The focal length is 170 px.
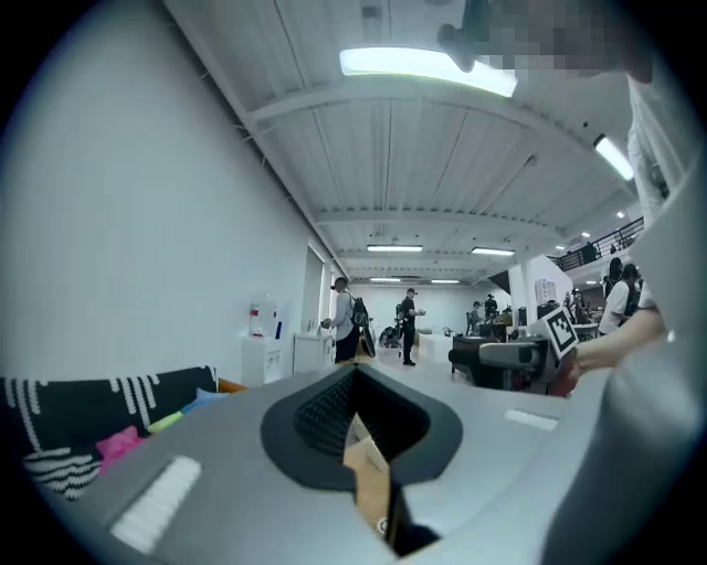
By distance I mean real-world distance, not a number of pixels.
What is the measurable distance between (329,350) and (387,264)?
9.797ft

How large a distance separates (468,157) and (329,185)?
1845 mm

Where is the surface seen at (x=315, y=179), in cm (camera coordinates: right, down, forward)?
(-49.6, -144.1, 205.7)

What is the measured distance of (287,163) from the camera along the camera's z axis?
1.728 m

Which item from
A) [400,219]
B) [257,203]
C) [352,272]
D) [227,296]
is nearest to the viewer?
[227,296]

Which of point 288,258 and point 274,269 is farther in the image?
point 288,258

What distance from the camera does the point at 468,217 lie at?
8.100 feet

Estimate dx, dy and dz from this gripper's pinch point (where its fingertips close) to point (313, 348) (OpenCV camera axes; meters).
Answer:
(-0.591, 0.928, 2.313)

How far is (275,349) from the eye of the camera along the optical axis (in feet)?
4.957

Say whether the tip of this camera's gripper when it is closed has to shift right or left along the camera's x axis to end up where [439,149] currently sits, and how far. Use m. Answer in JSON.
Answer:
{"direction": "right", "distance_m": 0.968}

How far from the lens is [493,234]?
3000 millimetres

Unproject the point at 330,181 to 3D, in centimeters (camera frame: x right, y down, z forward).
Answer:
(-28.6, -142.2, 210.0)

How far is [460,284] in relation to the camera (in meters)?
5.241

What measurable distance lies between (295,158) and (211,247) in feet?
4.725

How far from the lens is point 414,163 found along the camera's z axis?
170.2cm

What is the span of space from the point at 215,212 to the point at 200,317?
2.724 ft

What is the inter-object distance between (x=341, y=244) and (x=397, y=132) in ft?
9.833

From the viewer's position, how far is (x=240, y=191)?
1.305 meters

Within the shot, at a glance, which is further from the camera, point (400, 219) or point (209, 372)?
point (400, 219)

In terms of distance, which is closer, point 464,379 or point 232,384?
point 232,384

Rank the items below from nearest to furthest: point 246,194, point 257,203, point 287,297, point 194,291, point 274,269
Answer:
point 194,291, point 246,194, point 257,203, point 274,269, point 287,297

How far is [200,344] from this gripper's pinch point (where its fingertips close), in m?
1.456

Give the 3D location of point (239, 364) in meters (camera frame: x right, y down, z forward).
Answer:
(-1.063, 0.768, 1.323)

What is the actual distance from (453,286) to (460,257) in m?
1.428

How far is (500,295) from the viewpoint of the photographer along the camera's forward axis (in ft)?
17.001

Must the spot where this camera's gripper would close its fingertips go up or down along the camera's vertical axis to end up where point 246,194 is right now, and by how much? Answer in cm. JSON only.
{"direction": "up", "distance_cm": 94.7}

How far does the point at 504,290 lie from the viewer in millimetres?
5043
